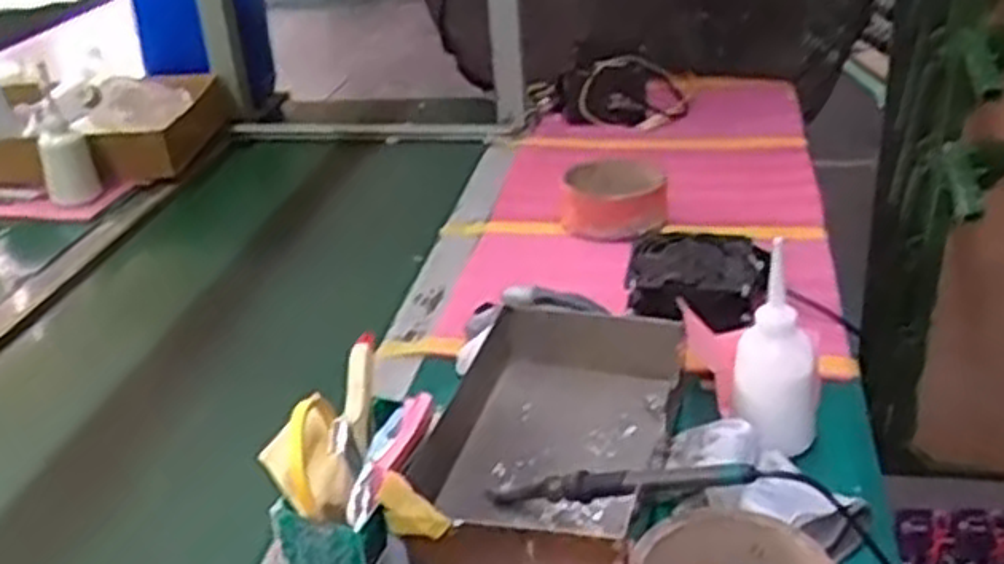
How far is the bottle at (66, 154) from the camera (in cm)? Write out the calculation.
Edges: (47, 113), (80, 206)
Real size across the line of sight ≈ 12.8 cm
Apparent size = √((80 - 47)² + (206 - 113)²) = 99 px
Focal length ≈ 1010 px
Depth = focal length · real size / apparent size = 1010 · 12.8 / 99 = 130.6 cm
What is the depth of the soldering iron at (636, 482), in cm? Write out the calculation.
Edges: (485, 492), (752, 480)
Real size across the line of sight ≈ 18.1 cm
Apparent size = √((752 - 485)² + (492 - 480)²) = 267 px
Depth = focal length · real size / apparent size = 1010 · 18.1 / 267 = 68.5 cm
